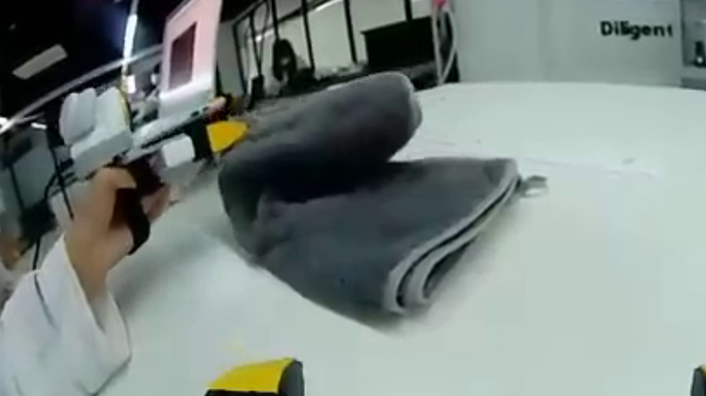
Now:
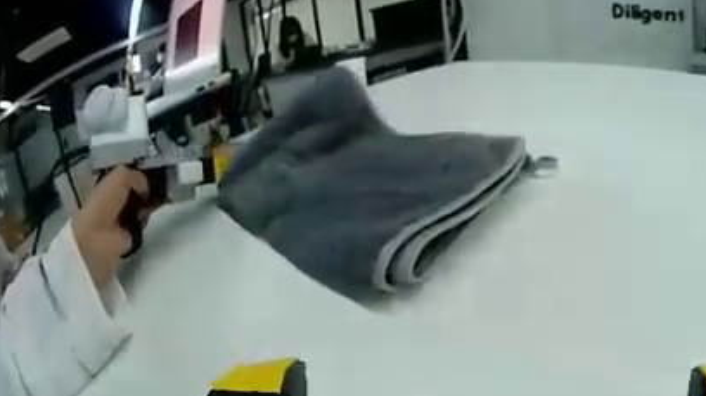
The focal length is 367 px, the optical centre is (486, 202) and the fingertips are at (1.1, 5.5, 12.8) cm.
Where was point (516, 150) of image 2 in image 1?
[508, 172]
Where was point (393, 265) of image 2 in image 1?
[403, 287]
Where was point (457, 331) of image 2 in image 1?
[462, 350]
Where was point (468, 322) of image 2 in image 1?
[472, 341]
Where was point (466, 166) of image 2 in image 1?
[463, 189]
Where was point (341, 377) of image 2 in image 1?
out of view
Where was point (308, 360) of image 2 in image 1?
[306, 361]
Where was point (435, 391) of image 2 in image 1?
out of view
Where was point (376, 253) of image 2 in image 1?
[385, 276]
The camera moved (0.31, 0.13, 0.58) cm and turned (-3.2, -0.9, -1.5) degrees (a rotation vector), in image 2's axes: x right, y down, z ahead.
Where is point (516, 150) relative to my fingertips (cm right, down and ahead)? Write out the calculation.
Match in image 1: (508, 172)
Lens distortion: small
Without the rotation = (508, 172) rotated by (3.2, 0.9, 1.5) degrees = (515, 152)
Shift in y = 152 − 150 = 2 px, too small to triangulate
Depth ≈ 27.6 cm
Right of the camera = (x − centre x) × depth / focal length = (516 − 486) × 27.6 / 367 = 2.3 cm
Down from the camera = (y − centre y) × depth / focal length = (150 − 202) × 27.6 / 367 = -3.9 cm
From the fingertips = (right, down, depth) − fingertips = (2.3, -3.9, 27.6) − (1.1, 5.5, 12.8) = (1.2, -9.4, 14.8) cm
Is that point where the fingertips would close? no
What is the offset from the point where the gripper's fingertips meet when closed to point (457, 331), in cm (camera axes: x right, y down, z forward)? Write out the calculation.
Match in image 1: (462, 350)
Lens distortion: small
Without the rotation = (462, 350) rotated by (3.2, 0.9, 1.5) degrees = (465, 326)
Shift in x = 465 − 457 = 8 px, too small to triangulate
Depth ≈ 16.9 cm
Right of the camera ≈ -1.4 cm
Down from the camera ≈ 6.2 cm
From the fingertips = (right, down, depth) − fingertips = (-1.4, 6.2, 16.9) − (1.1, 5.5, 12.8) = (-2.5, 0.7, 4.1) cm
Is that point where the fingertips would close? no
